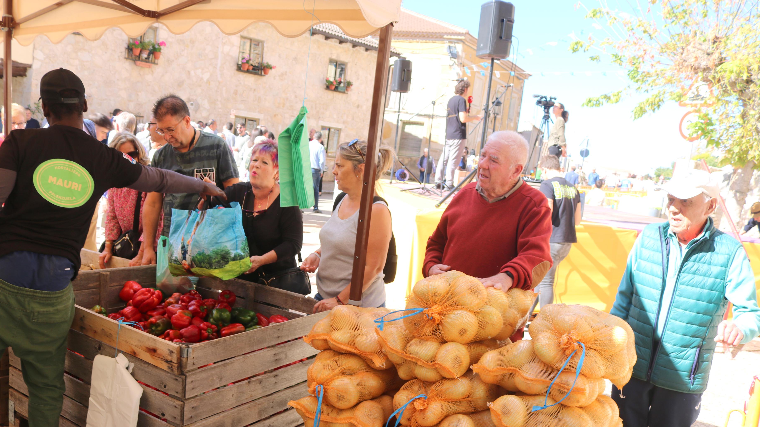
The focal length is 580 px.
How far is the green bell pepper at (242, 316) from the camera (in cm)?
330.3
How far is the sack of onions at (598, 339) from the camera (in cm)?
200.2
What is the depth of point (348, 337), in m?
2.504
